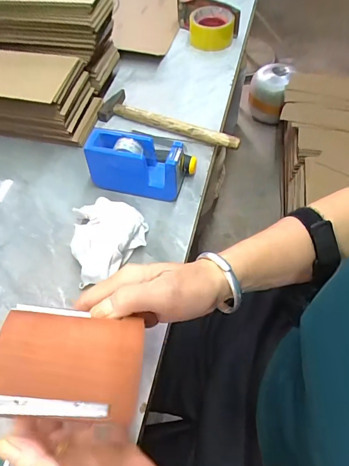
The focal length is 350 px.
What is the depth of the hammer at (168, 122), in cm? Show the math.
Edge pixels: (99, 107), (238, 138)
True size parallel to the image plane ~ 23.9 cm
Apparent size = sqrt((238 - 99)**2 + (138 - 107)**2) = 142 px
Distance from the camera = focal length * true size / apparent size = 350 * 23.9 / 142 = 58.9 cm
